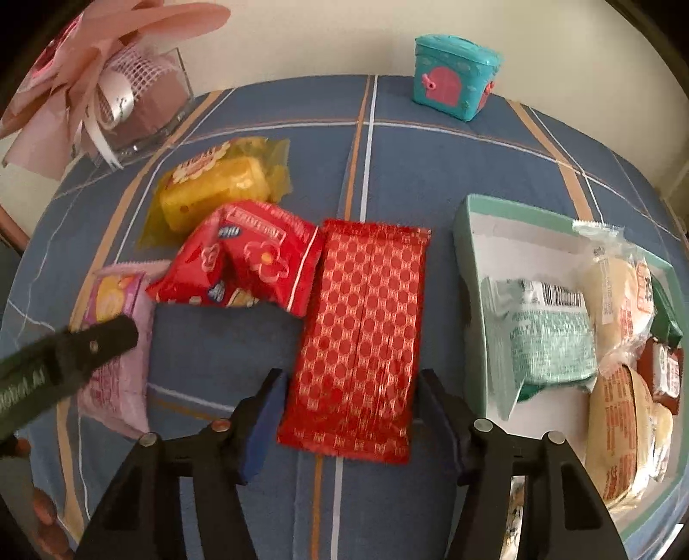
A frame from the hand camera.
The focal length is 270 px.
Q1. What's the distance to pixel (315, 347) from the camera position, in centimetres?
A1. Looks like 11.4 centimetres.

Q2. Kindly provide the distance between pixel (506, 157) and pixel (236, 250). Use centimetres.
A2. It's about 23.1 centimetres.

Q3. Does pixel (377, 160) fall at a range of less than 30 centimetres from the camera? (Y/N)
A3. Y

